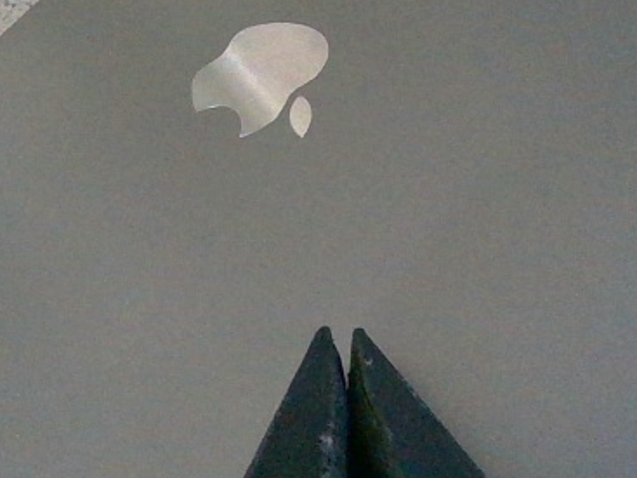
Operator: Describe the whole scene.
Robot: A plain gray surface with a shiny Apple logo fills almost the entire view. Two dark, pointed gripper fingers reach up from the bottom edge with their tips close together. A small patch of a lighter, speckled surface shows in the top left corner.
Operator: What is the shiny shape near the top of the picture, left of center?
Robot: An Apple logo
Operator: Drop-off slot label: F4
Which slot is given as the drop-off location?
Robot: Slot F4
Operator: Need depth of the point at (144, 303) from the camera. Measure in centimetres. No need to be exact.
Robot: Approximately 14 cm.
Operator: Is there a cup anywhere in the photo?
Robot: No, there is no cup in the photo.
